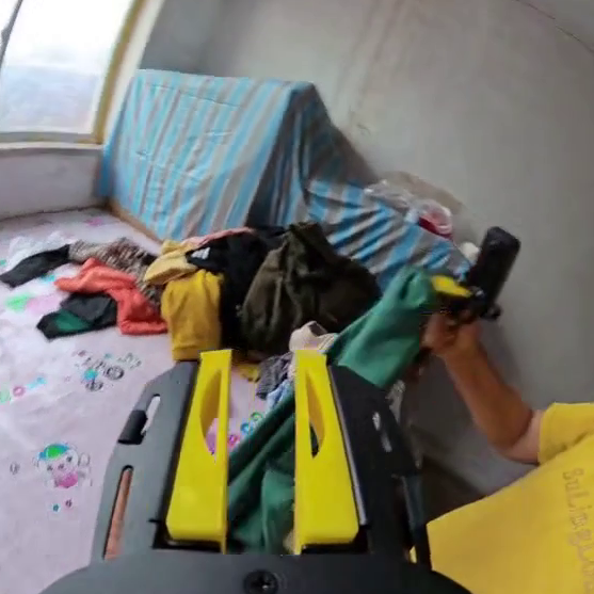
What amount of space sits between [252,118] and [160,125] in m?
0.60

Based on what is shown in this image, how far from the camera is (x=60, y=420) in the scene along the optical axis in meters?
0.54

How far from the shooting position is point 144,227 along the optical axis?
64.20 inches

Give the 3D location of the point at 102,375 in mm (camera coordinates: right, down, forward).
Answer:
(-563, 210, 720)

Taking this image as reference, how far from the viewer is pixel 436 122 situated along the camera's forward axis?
1.52 m

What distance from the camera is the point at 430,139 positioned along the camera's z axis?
5.098 feet

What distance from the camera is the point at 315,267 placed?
1.18 meters

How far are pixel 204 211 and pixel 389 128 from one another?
1.18m

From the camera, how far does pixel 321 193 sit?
53.19 inches

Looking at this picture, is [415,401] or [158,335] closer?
[158,335]

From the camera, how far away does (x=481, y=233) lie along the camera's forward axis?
1.50m

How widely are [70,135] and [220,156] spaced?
1.24m

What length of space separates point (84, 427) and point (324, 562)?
78.4 centimetres

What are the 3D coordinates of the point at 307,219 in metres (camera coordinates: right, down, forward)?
(0.053, -0.360, 1.373)

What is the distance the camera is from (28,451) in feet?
1.39

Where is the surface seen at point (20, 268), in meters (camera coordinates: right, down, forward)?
(-1.139, -0.189, 0.914)

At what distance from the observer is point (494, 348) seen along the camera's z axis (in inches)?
62.90

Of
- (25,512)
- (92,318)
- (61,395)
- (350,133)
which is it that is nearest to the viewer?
(25,512)

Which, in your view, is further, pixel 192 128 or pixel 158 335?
pixel 192 128

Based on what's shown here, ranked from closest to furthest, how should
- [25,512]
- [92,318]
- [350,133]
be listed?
[25,512] → [92,318] → [350,133]

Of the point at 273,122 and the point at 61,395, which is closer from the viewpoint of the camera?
the point at 61,395

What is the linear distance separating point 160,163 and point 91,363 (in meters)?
1.24

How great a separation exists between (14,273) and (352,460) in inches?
56.07
